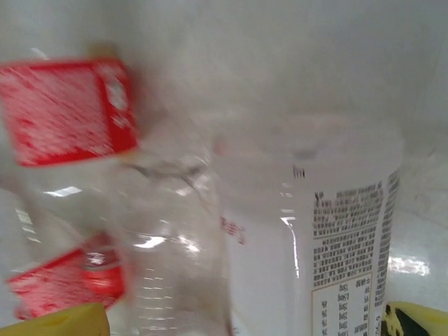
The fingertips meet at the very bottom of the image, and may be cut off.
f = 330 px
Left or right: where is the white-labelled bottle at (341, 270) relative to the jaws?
right
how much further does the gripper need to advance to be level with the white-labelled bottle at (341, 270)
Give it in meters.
0.021 m
